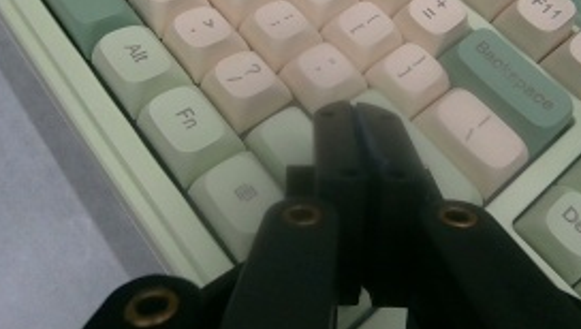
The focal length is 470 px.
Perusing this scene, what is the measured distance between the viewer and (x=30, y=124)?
137 mm

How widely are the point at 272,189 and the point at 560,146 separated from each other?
78 millimetres

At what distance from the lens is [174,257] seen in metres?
0.106

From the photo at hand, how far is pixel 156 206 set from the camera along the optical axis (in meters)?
0.109

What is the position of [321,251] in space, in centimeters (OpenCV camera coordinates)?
(0.4, 1.2, 6.6)

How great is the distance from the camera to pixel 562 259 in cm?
10.6

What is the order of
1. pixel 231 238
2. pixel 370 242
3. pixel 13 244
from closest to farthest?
pixel 370 242 < pixel 231 238 < pixel 13 244

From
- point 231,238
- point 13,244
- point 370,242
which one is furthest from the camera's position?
point 13,244

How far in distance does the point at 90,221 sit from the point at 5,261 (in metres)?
0.021

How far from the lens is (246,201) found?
103 mm

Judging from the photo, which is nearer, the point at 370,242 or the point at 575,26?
the point at 370,242

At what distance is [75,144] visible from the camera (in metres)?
0.136

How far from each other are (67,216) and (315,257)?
8.8 cm

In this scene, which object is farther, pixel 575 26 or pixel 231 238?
pixel 575 26

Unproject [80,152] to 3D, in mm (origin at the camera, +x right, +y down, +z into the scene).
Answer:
(-60, -4, 135)

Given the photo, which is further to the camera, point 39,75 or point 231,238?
point 39,75

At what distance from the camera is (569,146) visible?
4.73 inches

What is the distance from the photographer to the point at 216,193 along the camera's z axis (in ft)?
0.337

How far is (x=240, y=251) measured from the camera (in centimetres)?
10.2

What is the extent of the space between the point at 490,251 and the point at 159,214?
7.3 cm

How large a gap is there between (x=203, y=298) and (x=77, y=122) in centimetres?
7.4

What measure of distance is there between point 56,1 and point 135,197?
6.1 cm

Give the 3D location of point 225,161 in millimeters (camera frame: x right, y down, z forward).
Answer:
(-15, -1, 106)
